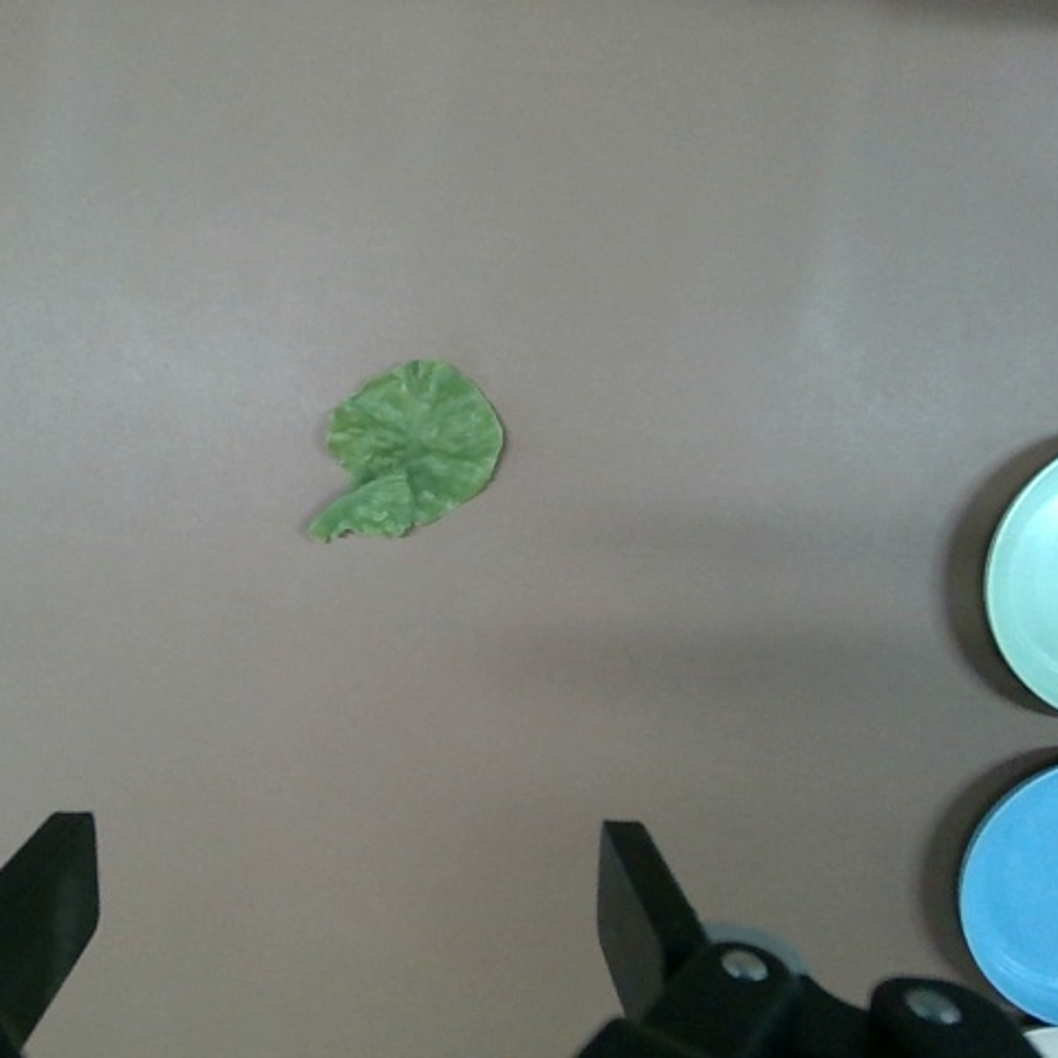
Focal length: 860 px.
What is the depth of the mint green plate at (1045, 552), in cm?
56.7
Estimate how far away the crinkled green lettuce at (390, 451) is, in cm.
58.1
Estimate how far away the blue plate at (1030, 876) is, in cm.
61.3
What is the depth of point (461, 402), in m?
0.574
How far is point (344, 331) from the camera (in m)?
0.579
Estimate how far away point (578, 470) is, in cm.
58.2
